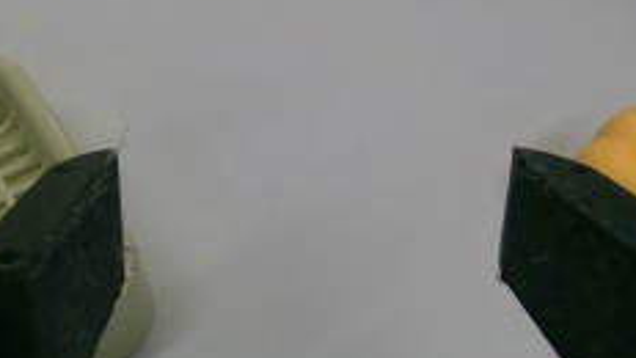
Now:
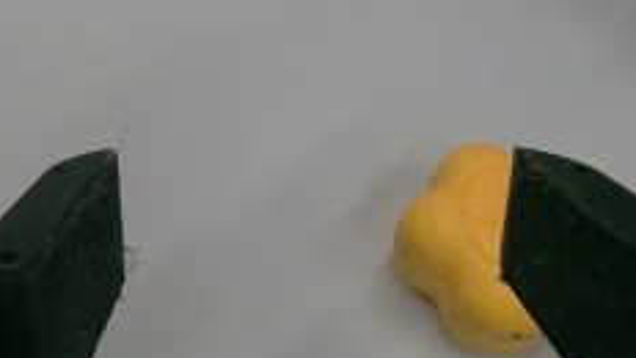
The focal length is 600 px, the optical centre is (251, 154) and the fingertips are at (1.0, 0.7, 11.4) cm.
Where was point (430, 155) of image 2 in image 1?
[583, 125]
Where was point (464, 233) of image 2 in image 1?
out of view
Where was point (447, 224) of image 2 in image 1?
[621, 162]
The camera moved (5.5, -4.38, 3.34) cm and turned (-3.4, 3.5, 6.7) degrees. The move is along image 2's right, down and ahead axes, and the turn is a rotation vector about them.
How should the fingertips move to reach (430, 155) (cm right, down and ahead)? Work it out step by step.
In image 1: (583, 125)
Lens distortion: small
With the camera's turn undone = (583, 125) rotated by (3.4, -3.5, -6.7) degrees = (531, 55)
Disparity in x = 531 - 430 = 101 px
Pixels from centre = 531 - 251 = 280 px
Depth = (focal length * move right - pixels from centre * move ahead) / disparity = (600 * 5.5 - 280 * 3.34) / 101 = (3300 - 935.2) / 101 = 2364.8 / 101 = 23.4 cm
Right of the camera = (x - centre x) * depth / focal length = (430 - 251) * 23.4 / 600 = 7.0 cm
Down from the camera = (y - centre y) * depth / focal length = (155 - 154) * 23.4 / 600 = 0.0 cm
Offset = (right, down, depth) - fingertips = (7.0, 0.0, 23.4) - (1.0, 0.7, 11.4) = (6.0, -0.7, 12.0) cm
Would the fingertips close on that exact spot? no
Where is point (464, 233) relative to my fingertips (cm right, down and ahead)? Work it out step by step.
In image 1: out of view, so can't triangulate
Depth by eye: about 17.2 cm
Right of the camera = (x - centre x) * depth / focal length = (464 - 251) * 17.2 / 600 = 6.1 cm
Down from the camera = (y - centre y) * depth / focal length = (233 - 154) * 17.2 / 600 = 2.3 cm
Offset = (right, down, depth) - fingertips = (6.1, 2.3, 17.2) - (1.0, 0.7, 11.4) = (5.1, 1.6, 5.8) cm
Would the fingertips close on that exact spot? no
